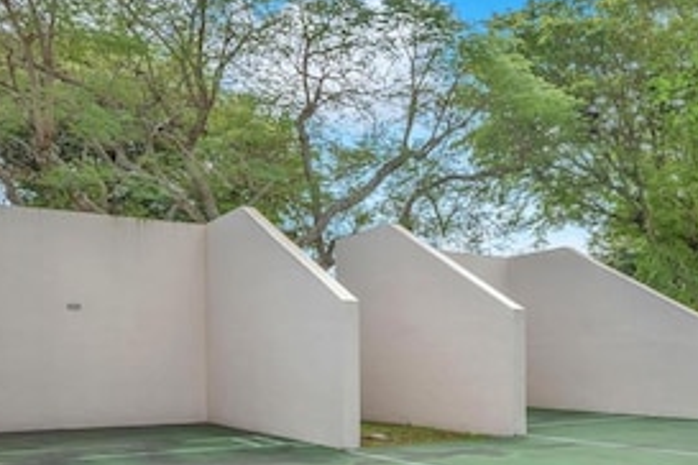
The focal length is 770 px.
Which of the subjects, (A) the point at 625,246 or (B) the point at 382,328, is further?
(A) the point at 625,246

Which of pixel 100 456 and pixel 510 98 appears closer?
pixel 100 456

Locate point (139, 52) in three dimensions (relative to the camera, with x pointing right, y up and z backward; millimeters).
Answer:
(-3263, 2802, -13472)

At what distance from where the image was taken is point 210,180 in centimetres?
1597

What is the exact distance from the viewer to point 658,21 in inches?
572

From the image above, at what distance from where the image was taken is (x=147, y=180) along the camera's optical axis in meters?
14.4

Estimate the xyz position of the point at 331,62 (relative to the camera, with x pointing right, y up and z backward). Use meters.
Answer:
(-0.22, 2.85, -13.90)

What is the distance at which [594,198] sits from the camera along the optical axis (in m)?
16.1

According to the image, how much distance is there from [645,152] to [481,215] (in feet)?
18.2

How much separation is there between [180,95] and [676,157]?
9.20 meters

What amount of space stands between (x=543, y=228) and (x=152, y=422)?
33.4 ft

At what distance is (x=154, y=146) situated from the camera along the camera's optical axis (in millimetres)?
15873

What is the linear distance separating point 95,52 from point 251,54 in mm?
2510

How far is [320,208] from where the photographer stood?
16.2m

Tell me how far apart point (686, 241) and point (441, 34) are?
6.39m

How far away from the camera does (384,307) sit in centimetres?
1279

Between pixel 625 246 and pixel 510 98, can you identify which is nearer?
pixel 510 98

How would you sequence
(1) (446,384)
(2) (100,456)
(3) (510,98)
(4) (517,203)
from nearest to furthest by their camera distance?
1. (2) (100,456)
2. (1) (446,384)
3. (3) (510,98)
4. (4) (517,203)

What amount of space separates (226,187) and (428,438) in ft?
24.7

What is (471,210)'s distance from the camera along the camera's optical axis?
19.7 meters

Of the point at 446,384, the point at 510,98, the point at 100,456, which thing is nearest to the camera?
the point at 100,456

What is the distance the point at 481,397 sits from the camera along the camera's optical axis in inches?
431

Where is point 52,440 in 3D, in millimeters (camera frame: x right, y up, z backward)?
(-4067, -2951, -11049)
